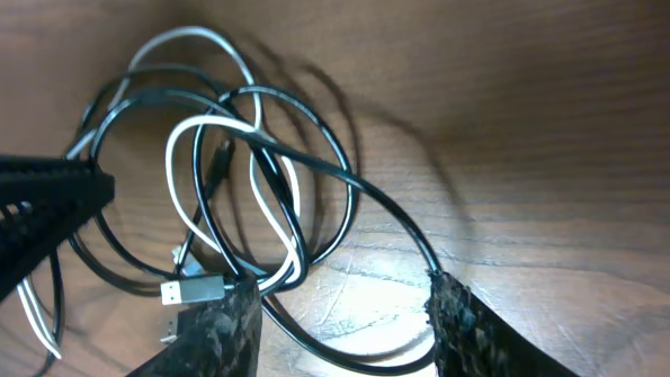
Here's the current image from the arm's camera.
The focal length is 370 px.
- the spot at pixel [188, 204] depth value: 231 millimeters
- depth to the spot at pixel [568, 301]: 154 millimeters
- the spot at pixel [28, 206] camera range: 144 millimeters
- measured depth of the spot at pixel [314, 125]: 196 millimeters
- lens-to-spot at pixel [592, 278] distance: 150 millimeters
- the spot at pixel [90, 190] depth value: 161 millimeters
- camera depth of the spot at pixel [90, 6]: 260 millimeters
